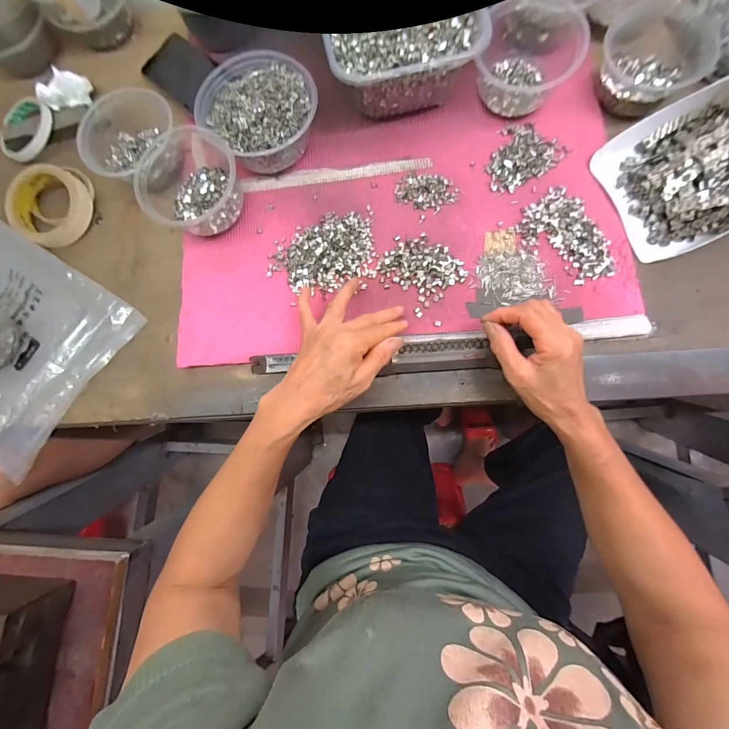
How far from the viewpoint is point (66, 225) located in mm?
416

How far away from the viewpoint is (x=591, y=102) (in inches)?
16.17

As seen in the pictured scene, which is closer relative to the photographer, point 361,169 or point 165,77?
point 361,169

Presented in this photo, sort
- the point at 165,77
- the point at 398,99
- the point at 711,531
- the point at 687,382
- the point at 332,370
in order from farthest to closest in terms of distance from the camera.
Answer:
the point at 165,77 > the point at 711,531 > the point at 398,99 > the point at 687,382 > the point at 332,370

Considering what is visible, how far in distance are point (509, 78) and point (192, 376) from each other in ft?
1.725

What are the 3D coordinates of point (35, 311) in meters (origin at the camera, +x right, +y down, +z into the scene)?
(-0.415, -0.067, 0.425)

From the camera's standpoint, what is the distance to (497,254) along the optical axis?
38.8 centimetres

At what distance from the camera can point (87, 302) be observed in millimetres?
418

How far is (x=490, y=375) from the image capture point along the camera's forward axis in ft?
1.266

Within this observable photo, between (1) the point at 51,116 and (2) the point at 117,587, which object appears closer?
(2) the point at 117,587

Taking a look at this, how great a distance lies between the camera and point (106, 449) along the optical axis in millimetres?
696

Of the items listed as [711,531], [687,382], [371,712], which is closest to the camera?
[371,712]

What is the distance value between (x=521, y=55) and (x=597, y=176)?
0.592 feet

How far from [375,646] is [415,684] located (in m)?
0.033

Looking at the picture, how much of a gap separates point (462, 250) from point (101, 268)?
0.445 meters

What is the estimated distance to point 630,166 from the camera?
39.0cm

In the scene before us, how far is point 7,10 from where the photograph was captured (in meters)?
0.438

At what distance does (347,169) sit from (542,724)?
0.531 metres

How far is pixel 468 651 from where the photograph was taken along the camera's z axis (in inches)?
9.73

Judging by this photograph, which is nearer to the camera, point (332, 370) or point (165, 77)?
point (332, 370)

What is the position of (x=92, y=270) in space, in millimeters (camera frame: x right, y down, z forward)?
(-340, -118, 423)

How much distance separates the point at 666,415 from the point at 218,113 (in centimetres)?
111.6

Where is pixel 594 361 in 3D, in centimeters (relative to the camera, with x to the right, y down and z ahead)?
(24.9, -0.3, 36.5)
